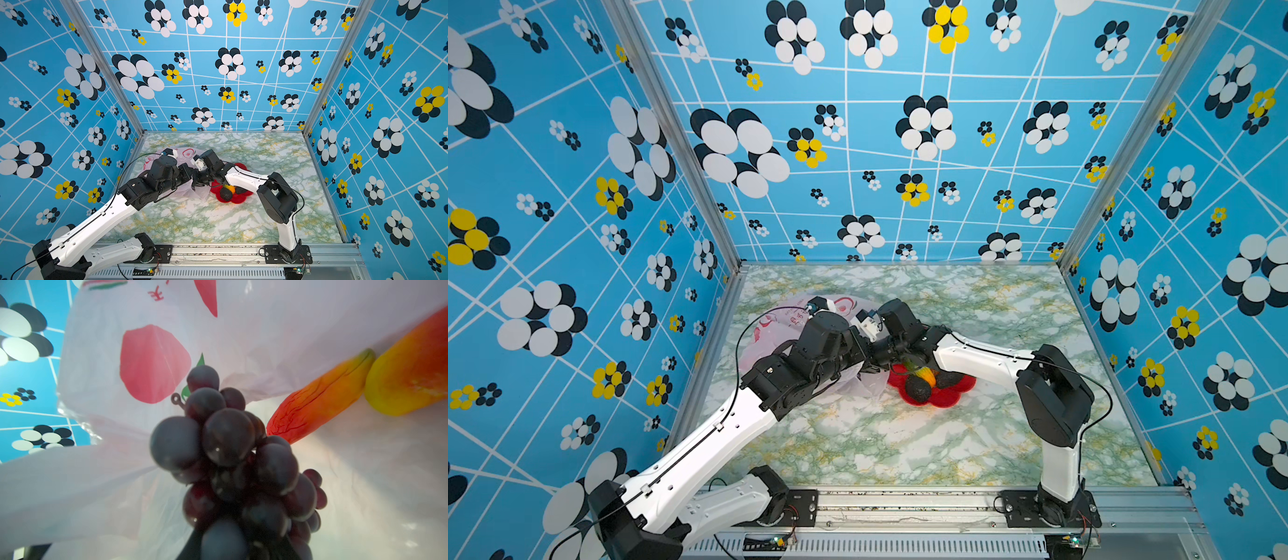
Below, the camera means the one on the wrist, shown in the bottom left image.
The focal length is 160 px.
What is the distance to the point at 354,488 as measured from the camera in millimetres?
164

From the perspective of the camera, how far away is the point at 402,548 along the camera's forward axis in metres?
0.134

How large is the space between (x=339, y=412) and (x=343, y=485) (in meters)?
0.086

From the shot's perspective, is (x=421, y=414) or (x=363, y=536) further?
(x=363, y=536)

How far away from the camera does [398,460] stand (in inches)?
5.32

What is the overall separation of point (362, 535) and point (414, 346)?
168 millimetres

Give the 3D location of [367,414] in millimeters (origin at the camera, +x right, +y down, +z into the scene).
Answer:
(127, -2, 153)

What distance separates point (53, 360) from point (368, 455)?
1.967ft

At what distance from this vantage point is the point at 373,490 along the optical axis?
15.1 cm

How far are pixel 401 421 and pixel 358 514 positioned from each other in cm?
9.7

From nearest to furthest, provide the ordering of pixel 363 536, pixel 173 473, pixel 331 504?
pixel 173 473 < pixel 363 536 < pixel 331 504

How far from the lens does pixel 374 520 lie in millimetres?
150

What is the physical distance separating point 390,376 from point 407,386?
1.1cm

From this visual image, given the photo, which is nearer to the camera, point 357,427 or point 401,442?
point 401,442

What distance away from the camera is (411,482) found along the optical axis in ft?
0.422

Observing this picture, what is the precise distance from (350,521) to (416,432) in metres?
0.106

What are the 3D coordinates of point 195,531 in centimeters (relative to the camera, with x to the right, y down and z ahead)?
(-2.0, 5.1, 7.4)

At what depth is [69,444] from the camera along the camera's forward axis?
46.6 centimetres

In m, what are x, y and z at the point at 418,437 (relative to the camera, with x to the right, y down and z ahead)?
(0.146, 0.016, 0.124)

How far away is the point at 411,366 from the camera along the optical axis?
9.4 cm

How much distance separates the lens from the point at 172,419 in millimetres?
73

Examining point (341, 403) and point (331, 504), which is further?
point (331, 504)

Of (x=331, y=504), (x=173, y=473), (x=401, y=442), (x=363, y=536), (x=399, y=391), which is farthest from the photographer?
(x=331, y=504)
